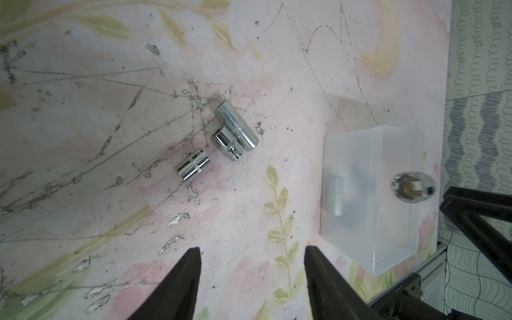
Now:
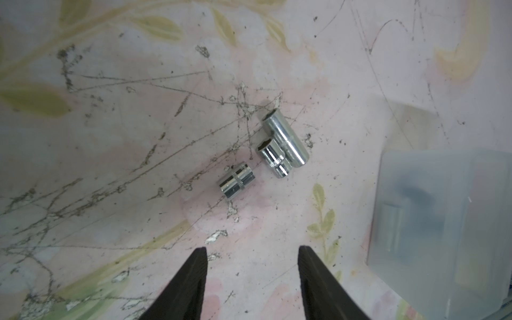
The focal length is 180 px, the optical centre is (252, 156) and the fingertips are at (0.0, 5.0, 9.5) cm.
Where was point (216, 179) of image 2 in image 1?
[174, 165]
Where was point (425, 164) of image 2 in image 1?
[353, 142]
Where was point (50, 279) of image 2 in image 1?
[1, 275]
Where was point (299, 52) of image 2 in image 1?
[244, 51]
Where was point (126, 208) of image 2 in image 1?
[83, 198]
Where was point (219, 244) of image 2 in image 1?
[182, 226]
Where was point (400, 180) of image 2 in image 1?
[340, 159]
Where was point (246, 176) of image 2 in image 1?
[201, 161]
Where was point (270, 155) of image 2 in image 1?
[221, 140]
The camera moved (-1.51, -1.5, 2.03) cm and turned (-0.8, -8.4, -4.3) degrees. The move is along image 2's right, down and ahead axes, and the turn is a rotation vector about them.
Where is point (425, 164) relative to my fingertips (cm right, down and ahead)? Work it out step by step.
Match in image 1: (353, 142)
Lens distortion: small
Without the rotation = (353, 142) rotated by (0.8, 8.4, 4.3) degrees = (392, 147)
Shift in x = 392 − 425 = -33 px
Pixels from centre = 392 − 252 = 140 px
Depth = (focal length × move right − pixels from centre × move ahead) ÷ shift = (180 × (-1.51) − 140 × 2.03) ÷ (-33) = (-271.8 − 284.2) ÷ (-33) = -556 ÷ (-33) = 16.8 cm
Right of the camera ≈ 16.3 cm
Down from the camera ≈ 0.8 cm
Offset = (right, down, depth) − fingertips = (16.3, 0.8, 16.8) − (0.0, 5.0, 9.5) = (16.3, -4.2, 7.3) cm
Would the fingertips close on that exact spot? no
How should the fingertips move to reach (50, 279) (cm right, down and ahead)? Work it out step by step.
Match in image 1: (1, 275)
Lens distortion: small
Without the rotation = (1, 275) rotated by (0.8, 8.4, 4.3) degrees = (61, 237)
Shift in y = 237 − 279 = -42 px
Pixels from centre = 237 − 156 = 81 px
Depth = (focal length × move down − pixels from centre × move ahead) ÷ shift = (180 × (-1.5) − 81 × 2.03) ÷ (-42) = (-270 − 164.43) ÷ (-42) = -434.43 ÷ (-42) = 10.3 cm
Right of the camera ≈ -11.6 cm
Down from the camera ≈ 6.7 cm
Offset = (right, down, depth) − fingertips = (-11.6, 6.7, 10.3) − (0.0, 5.0, 9.5) = (-11.6, 1.7, 0.8) cm
Would the fingertips close on that exact spot? no
